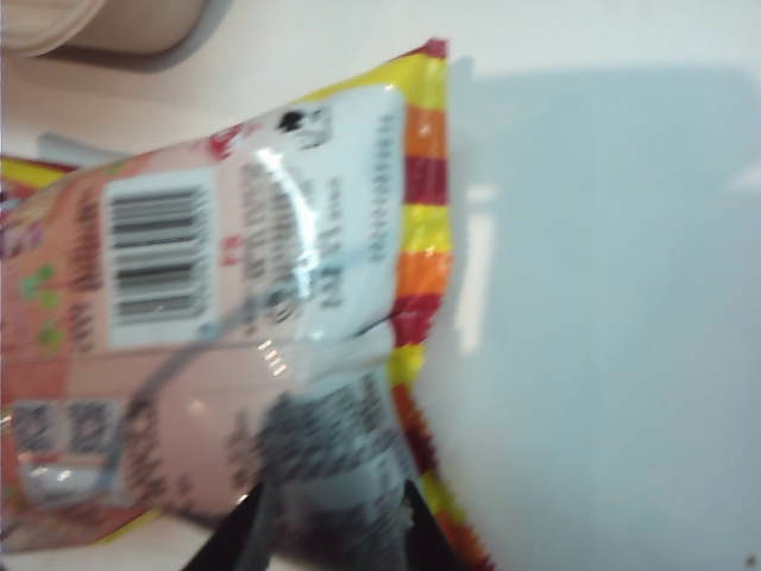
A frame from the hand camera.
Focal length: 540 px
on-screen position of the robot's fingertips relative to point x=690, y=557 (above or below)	above
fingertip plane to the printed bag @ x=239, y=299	33mm
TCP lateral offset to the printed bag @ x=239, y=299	left by 23mm
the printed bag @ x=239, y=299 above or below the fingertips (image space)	above
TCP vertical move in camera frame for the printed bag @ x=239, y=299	up
